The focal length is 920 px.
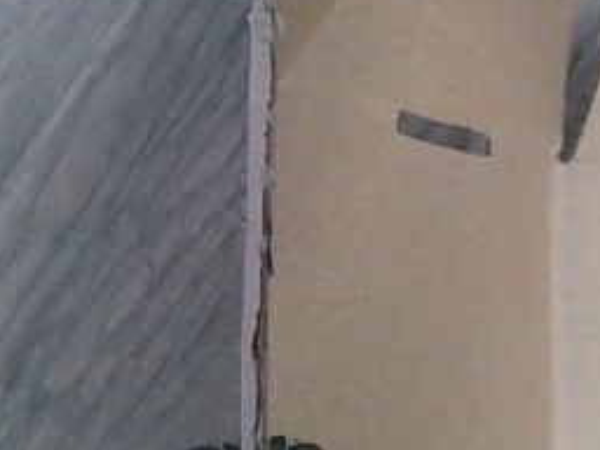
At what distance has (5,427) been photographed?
26.1 cm

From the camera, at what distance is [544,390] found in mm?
191

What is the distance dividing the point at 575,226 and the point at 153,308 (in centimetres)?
11.4

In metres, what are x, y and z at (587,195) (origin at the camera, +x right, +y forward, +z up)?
(0.061, 0.198, 0.006)

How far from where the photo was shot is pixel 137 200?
255mm

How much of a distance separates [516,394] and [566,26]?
3.15 inches

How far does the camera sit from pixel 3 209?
0.882 feet

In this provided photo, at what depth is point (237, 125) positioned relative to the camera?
24.8cm

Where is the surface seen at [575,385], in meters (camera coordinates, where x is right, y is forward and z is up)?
(0.056, 0.194, -0.033)

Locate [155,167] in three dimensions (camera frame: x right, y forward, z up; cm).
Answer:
(-4.0, 25.5, 1.6)

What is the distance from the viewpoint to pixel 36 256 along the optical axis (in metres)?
0.264

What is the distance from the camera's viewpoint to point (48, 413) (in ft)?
0.844

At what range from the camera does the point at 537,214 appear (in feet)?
0.635

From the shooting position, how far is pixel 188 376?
0.245m
